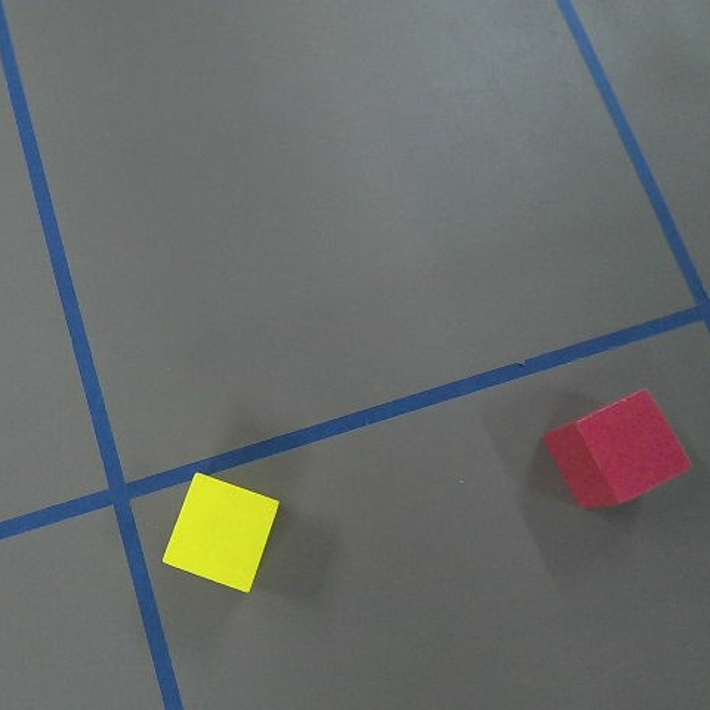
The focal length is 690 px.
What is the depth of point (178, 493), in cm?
42.9
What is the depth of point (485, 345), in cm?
45.4
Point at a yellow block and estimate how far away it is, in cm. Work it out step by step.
Location: (225, 521)
Opposite edges: (205, 578), (237, 487)
Apparent size = √((237 - 205)² + (578 - 487)²) = 96 px
True size ≈ 5.1 cm
Distance from the camera = focal length × true size / apparent size = 690 × 5.1 / 96 = 36.7 cm
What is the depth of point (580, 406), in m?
0.45
